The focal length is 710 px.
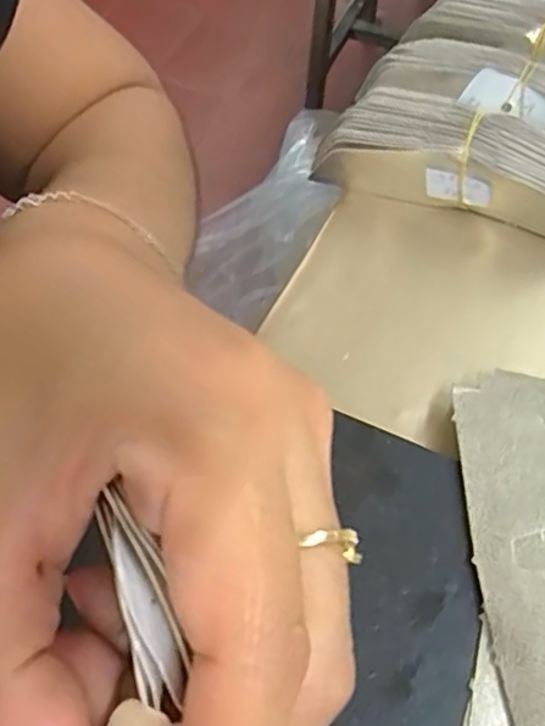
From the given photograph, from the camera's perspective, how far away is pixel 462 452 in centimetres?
32.9

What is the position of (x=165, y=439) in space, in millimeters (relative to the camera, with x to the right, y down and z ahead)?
(-15, 11, 106)

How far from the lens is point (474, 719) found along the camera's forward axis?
0.928ft

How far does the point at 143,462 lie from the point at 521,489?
24.9 centimetres

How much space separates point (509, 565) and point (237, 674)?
0.233m

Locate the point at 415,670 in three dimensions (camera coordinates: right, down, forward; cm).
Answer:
(6.0, 12.8, 29.4)

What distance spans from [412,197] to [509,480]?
19.0 cm

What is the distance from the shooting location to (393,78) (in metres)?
0.423

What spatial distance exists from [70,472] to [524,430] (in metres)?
0.260

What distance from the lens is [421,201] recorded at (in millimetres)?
425

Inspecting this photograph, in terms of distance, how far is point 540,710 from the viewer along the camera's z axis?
0.272 metres

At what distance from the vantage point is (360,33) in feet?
4.611

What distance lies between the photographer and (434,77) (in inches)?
16.09

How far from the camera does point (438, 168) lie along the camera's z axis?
391 millimetres

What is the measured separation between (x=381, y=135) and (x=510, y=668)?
0.924ft

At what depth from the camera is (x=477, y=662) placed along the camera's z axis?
0.293m

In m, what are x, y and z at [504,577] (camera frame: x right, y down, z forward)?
(0.100, 0.092, 0.298)
